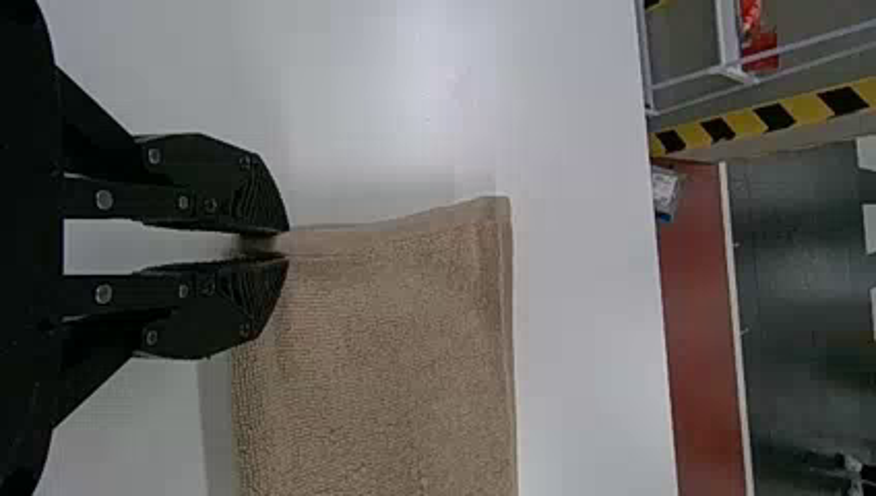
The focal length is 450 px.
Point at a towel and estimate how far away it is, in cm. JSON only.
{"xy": [352, 412], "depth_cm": 24.9}
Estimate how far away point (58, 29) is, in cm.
19.4
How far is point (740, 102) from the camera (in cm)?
167.3
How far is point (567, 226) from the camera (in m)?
0.371
